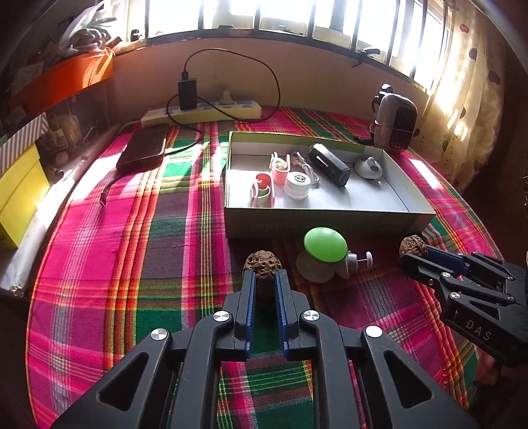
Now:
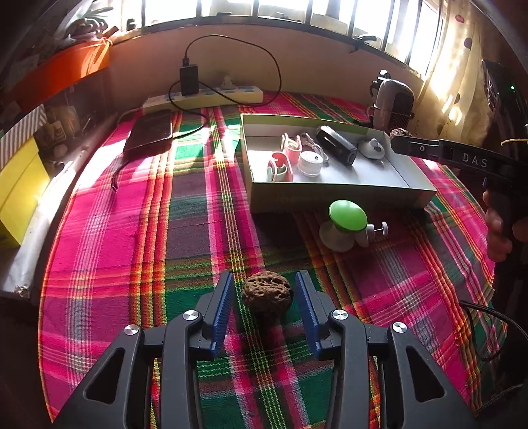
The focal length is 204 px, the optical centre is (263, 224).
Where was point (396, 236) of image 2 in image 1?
[385, 265]
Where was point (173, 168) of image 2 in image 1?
[159, 186]
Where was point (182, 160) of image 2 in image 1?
[170, 178]
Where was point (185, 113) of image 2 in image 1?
[182, 128]
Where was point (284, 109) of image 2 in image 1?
[282, 125]
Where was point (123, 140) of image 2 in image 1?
[118, 154]
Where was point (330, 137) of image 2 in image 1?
[323, 156]
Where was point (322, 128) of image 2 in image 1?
[315, 146]
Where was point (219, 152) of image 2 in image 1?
[206, 171]
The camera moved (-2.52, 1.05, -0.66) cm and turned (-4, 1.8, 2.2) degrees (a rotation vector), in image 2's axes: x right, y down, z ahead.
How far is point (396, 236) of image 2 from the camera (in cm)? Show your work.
In image 1: (385, 265)
Lens distortion: too large to triangulate
Depth ≈ 18.1 cm
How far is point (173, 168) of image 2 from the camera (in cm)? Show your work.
In image 1: (159, 186)
Lens distortion: too large to triangulate
Depth ≈ 21.3 cm
